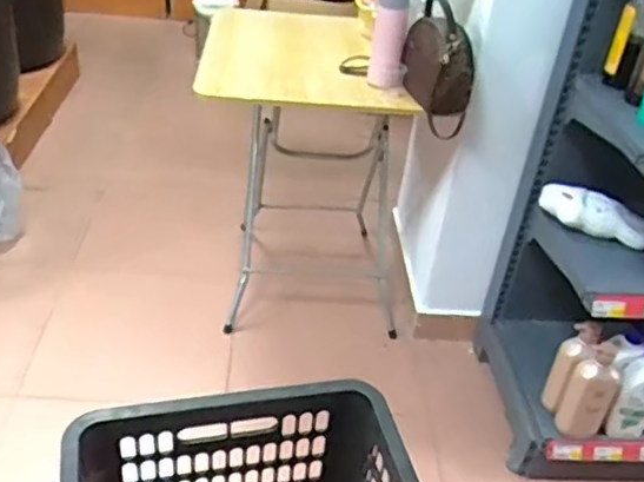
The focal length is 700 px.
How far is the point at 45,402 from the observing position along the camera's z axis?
1.668m

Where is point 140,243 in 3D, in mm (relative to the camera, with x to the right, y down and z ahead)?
(-547, 7, 2085)

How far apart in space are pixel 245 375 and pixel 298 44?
890 millimetres

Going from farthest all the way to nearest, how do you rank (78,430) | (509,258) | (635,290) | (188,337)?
(188,337) > (509,258) > (635,290) > (78,430)

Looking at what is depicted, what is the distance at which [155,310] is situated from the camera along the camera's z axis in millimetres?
1925

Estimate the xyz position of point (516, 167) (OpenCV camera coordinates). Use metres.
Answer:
(0.444, -0.167, 1.605)

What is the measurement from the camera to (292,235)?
224.0 centimetres

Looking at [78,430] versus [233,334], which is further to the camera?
[233,334]

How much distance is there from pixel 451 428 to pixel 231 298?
0.689 meters

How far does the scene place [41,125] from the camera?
8.827 feet

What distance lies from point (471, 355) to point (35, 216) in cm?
143.9

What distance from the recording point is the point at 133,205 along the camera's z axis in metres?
2.266

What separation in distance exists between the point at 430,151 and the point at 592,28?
53.0cm

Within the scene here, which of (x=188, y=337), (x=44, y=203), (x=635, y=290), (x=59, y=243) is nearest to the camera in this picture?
(x=635, y=290)

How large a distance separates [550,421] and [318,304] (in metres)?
0.705

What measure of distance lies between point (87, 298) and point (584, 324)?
4.202 ft

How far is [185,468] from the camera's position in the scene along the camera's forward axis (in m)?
0.801

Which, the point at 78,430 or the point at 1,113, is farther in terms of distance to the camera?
the point at 1,113

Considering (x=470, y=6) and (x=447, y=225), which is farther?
(x=447, y=225)

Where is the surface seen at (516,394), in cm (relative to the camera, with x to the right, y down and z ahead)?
(45.4, 35.8, 164.3)

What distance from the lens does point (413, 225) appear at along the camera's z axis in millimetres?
2014

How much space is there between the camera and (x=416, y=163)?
193.8cm

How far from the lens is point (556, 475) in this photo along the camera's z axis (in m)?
1.530
